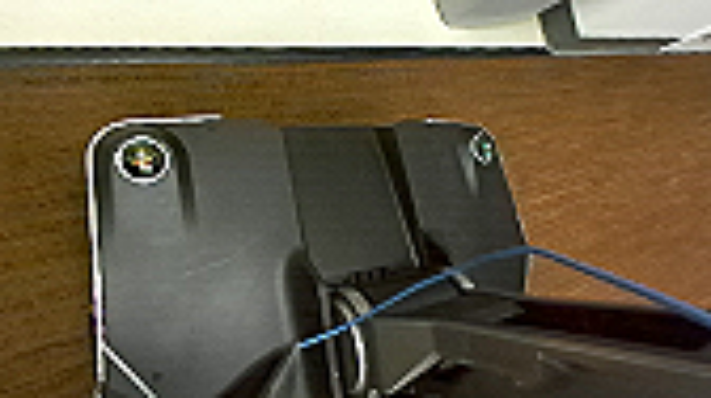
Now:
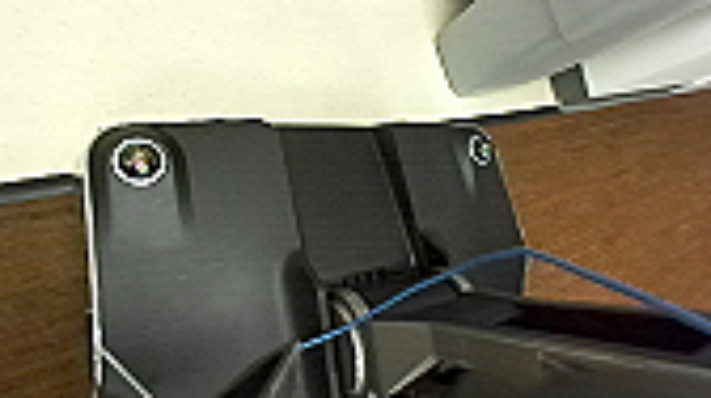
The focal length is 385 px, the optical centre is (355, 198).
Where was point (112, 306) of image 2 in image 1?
[115, 303]
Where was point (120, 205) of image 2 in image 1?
[124, 203]
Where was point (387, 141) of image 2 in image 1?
[389, 139]
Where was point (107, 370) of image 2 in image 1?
[112, 369]
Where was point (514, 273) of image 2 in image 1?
[514, 269]
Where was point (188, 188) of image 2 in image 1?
[191, 188]
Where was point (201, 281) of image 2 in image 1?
[203, 279]
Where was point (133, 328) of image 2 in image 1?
[136, 325]
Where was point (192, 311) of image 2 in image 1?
[195, 309]
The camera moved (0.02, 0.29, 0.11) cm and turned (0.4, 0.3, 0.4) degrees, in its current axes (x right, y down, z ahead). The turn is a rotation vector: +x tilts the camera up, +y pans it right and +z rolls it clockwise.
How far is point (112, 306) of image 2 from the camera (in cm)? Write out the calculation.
In image 1: (115, 303)
Lens distortion: small
With the camera's turn undone = (115, 303) rotated by (-0.4, -0.3, -0.4) degrees = (112, 308)
Shift in y = 308 - 306 = 2 px, too small to triangulate
Depth ≈ 40.1 cm
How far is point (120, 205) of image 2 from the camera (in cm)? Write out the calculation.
In image 1: (124, 203)
Lens distortion: small
With the camera's turn undone = (124, 203) rotated by (-0.4, -0.3, -0.4) degrees = (121, 207)
Shift in y = 207 - 205 = 2 px, too small to triangulate
Depth ≈ 42.3 cm
